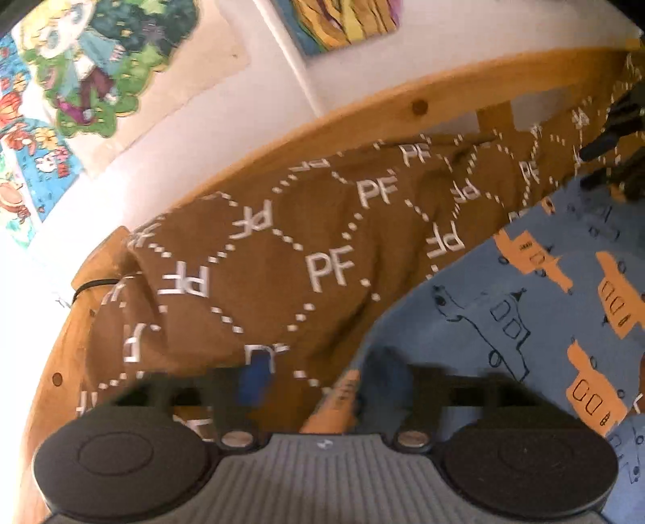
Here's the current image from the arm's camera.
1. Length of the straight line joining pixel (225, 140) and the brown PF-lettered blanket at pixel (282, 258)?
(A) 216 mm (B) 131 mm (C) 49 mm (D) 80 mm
A
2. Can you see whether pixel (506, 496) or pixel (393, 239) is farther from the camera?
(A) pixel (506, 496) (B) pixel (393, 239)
B
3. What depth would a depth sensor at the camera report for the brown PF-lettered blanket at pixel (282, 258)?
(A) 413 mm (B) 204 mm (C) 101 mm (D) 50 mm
B
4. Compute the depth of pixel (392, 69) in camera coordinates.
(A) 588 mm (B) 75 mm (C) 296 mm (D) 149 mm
C
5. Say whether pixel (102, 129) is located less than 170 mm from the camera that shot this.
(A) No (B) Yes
A
